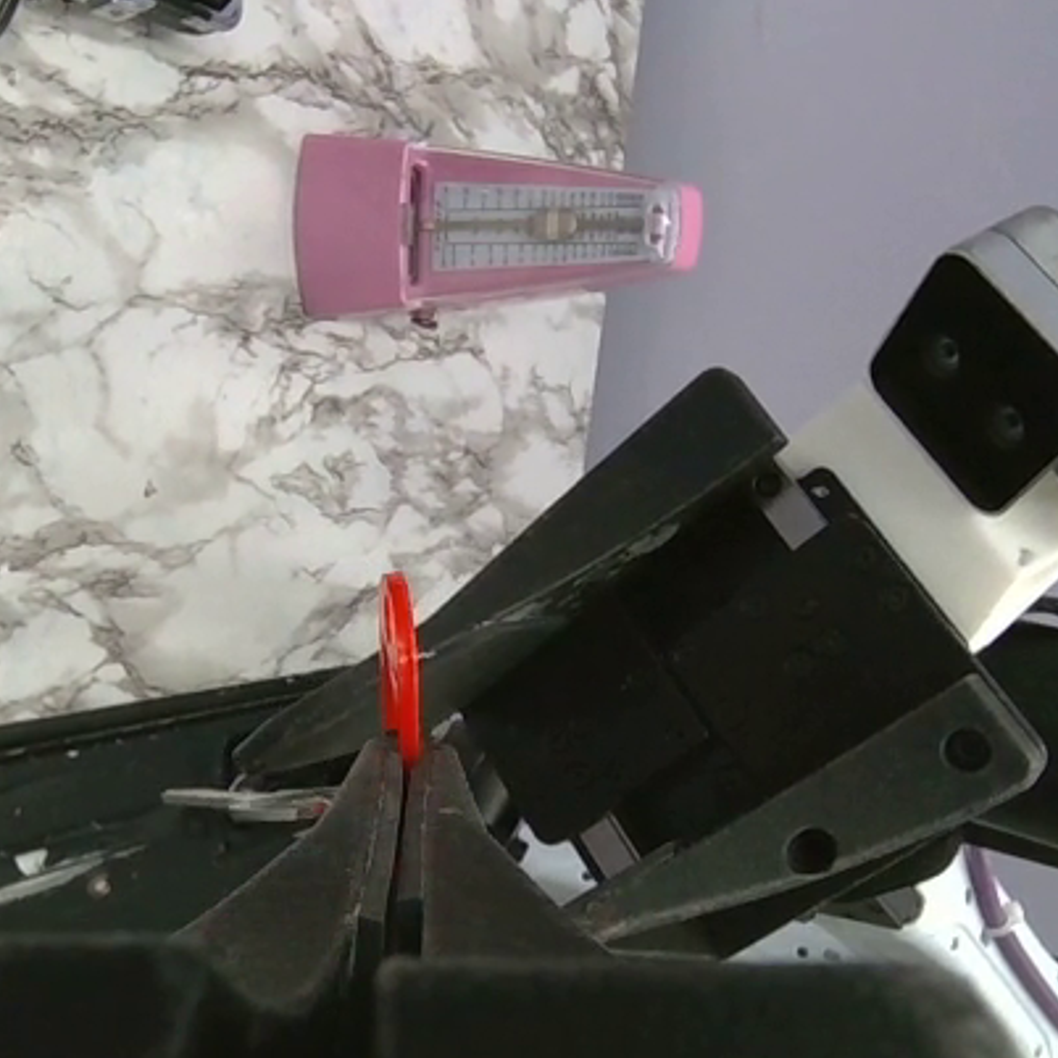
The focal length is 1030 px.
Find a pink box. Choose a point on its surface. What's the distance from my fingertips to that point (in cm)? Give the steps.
Where the fingertips would meet: pixel (412, 766), depth ≈ 14.9 cm
Pink box: pixel (490, 227), depth ≈ 50.4 cm
Forward = object depth − fingertip depth = 50.4 − 14.9 = 35.5 cm
Right of the fingertips ≈ 2.3 cm
Down from the fingertips ≈ -21.9 cm
Straight-line distance = √(forward² + right² + down²) = √(35.5² + 2.3² + (-21.9)²) = 41.8 cm
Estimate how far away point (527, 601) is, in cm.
19.7
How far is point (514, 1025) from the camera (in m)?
0.032
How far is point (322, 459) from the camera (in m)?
0.599
